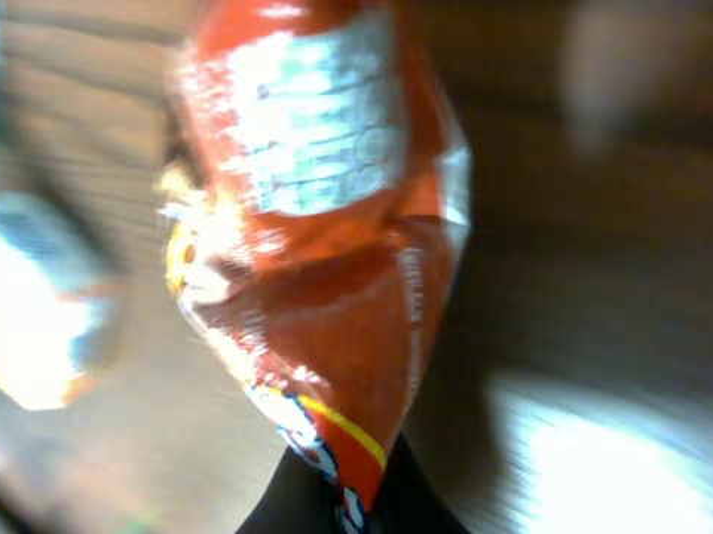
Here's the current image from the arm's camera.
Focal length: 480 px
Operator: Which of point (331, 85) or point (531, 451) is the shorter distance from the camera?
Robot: Point (331, 85)
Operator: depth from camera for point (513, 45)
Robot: 67 millimetres
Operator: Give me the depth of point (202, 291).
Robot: 75 millimetres
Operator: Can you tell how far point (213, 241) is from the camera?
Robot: 74 millimetres
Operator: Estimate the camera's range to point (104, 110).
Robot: 120 millimetres
